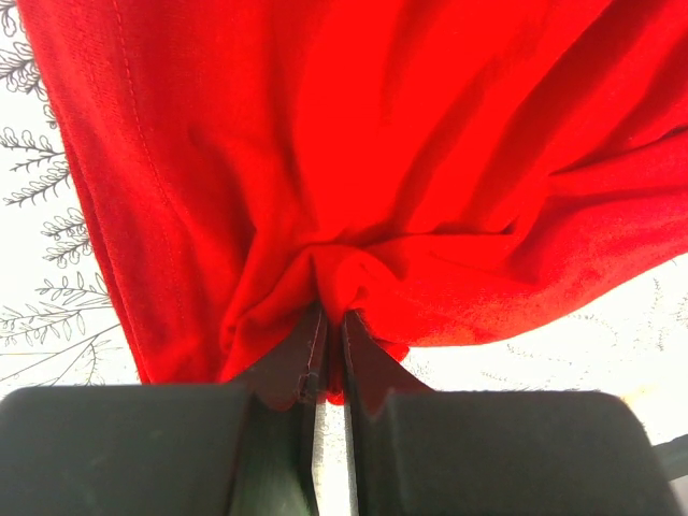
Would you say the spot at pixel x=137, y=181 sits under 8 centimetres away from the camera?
No.
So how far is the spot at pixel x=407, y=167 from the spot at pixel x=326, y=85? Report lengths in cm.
3.5 centimetres.
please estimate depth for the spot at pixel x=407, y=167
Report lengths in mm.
128 millimetres.
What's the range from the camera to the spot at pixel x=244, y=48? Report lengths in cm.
10.1 centimetres.
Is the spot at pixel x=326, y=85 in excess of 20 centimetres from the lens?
No.
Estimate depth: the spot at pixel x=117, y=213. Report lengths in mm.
115 millimetres.
